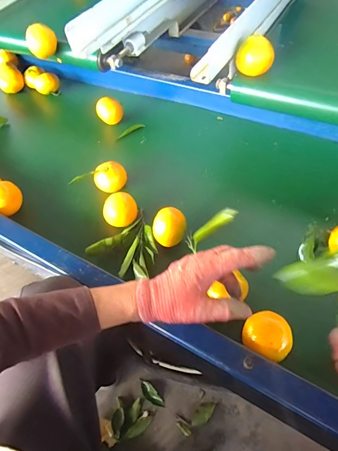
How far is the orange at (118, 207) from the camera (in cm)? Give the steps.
Edge pixels: (120, 191), (120, 228)
Actual size: about 6.7 cm
Apparent size = 228 - 191 = 37 px
Focal length: about 310 px
Depth = focal length * actual size / apparent size = 310 * 6.7 / 37 = 56.1 cm
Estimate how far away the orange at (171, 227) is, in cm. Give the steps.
Edge pixels: (169, 206), (169, 247)
Actual size: about 7.1 cm
Apparent size = 247 - 206 = 41 px
Depth = focal length * actual size / apparent size = 310 * 7.1 / 41 = 53.7 cm
